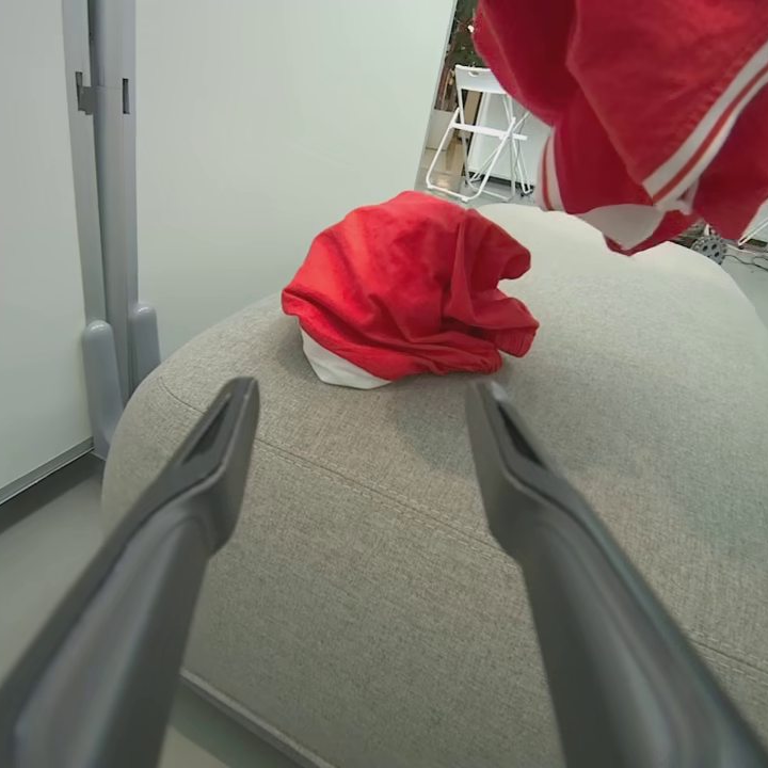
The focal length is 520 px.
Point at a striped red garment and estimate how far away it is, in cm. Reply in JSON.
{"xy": [656, 95], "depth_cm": 20.6}
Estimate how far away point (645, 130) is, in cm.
21.1
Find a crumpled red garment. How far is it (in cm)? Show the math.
Position in the image: (411, 288)
Opposite edges: (282, 304), (526, 271)
Apparent size = √((526 − 282)² + (304 − 271)²) = 246 px
Real size ≈ 16.3 cm
Distance = focal length × real size / apparent size = 520 × 16.3 / 246 = 34.5 cm
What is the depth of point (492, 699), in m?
0.258
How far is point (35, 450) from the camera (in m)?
0.585
